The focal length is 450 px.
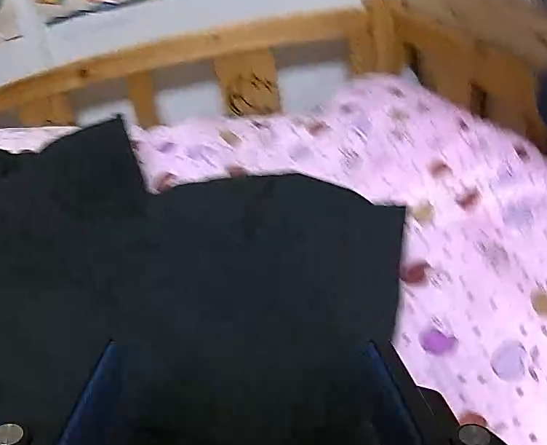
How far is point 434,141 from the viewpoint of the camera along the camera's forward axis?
0.349m

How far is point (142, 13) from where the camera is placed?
0.827 metres

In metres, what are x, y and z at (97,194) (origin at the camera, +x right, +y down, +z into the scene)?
(-0.127, -0.021, 0.308)

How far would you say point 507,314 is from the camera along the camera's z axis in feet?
0.667

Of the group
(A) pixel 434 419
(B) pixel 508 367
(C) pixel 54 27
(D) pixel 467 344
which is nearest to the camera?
(A) pixel 434 419

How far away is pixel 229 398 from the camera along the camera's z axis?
0.544 ft

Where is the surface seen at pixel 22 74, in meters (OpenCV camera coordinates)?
(-0.556, -0.337, 0.856)

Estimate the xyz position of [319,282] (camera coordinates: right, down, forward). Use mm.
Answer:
(21, 27, 206)

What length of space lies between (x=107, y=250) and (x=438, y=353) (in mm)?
193

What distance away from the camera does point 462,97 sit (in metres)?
0.625

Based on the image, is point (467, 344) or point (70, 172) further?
point (70, 172)

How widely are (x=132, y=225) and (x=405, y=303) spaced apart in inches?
6.57

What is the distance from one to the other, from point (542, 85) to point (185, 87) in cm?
73.0

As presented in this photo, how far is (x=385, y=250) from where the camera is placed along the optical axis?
0.721ft

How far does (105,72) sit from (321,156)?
651 mm

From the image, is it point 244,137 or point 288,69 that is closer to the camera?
point 244,137

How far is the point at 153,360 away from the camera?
7.31 inches

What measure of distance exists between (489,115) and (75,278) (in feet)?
1.882

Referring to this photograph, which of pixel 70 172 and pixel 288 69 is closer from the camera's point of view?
pixel 70 172

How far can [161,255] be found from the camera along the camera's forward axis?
9.33 inches

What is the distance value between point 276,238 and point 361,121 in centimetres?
20.8

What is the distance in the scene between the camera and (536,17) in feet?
1.410

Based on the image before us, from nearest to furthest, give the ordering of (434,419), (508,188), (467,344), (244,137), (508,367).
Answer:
(434,419)
(508,367)
(467,344)
(508,188)
(244,137)
